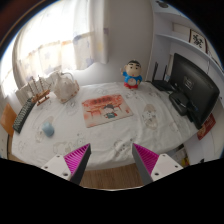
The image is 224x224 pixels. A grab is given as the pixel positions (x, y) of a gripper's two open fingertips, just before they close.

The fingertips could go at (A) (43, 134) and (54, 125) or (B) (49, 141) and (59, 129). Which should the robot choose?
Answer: A

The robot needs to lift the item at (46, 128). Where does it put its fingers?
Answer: [[44, 135], [53, 124]]

